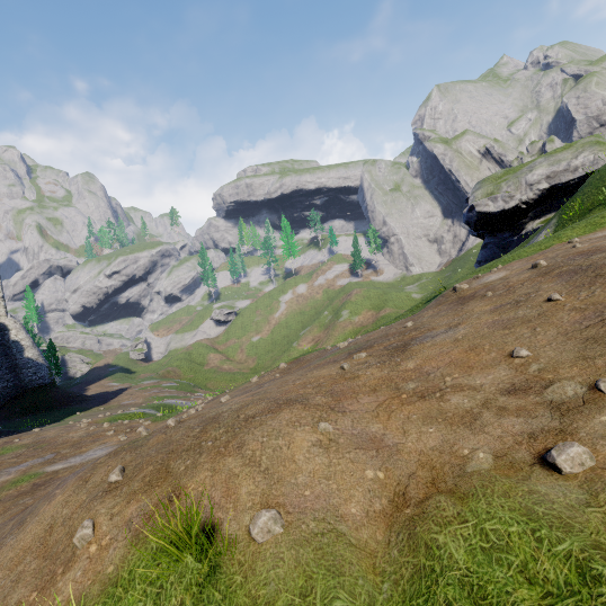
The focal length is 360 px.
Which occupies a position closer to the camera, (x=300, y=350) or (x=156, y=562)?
(x=156, y=562)

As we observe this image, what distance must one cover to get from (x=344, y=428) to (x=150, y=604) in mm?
2522

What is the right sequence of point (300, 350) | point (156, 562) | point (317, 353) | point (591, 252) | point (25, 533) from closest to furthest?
point (156, 562) < point (25, 533) < point (591, 252) < point (317, 353) < point (300, 350)

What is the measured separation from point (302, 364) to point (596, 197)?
1527cm

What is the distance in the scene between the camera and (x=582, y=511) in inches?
103

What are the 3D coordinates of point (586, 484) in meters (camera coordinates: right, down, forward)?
(2.22, 1.44, 2.83)

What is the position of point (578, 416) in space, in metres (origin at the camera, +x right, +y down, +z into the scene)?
(2.73, 1.14, 3.62)

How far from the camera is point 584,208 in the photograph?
16.9m

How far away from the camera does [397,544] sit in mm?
3012

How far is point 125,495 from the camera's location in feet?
13.4

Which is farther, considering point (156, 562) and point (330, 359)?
point (330, 359)

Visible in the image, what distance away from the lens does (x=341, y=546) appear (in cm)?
305

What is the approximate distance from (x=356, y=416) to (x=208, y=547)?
2.26 m

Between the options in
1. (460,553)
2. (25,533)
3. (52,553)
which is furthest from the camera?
(25,533)

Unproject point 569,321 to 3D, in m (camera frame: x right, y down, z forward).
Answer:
(3.86, 0.30, 5.37)

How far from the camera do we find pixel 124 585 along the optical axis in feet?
10.3

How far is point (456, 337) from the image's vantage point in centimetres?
651

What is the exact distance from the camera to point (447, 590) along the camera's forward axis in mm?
2537

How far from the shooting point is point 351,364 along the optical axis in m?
6.88

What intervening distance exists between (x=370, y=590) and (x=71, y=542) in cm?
329

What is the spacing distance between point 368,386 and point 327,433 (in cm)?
146

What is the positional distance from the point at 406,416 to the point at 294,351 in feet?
200
